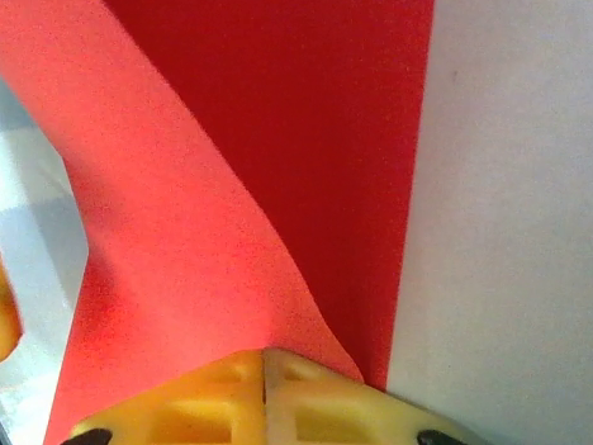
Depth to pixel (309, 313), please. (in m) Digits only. 0.083
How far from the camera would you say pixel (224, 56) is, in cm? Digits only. 7.8
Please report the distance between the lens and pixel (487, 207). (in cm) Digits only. 5.9
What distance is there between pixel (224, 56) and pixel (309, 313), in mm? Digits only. 44
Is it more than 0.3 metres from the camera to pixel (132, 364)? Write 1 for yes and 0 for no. 0
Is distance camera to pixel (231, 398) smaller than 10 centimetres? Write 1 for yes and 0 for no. 1
